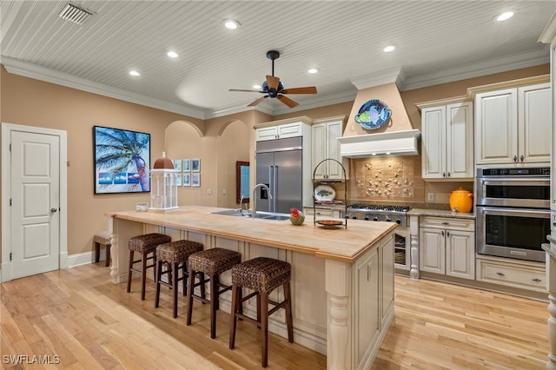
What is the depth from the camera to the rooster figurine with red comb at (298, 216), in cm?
244.1
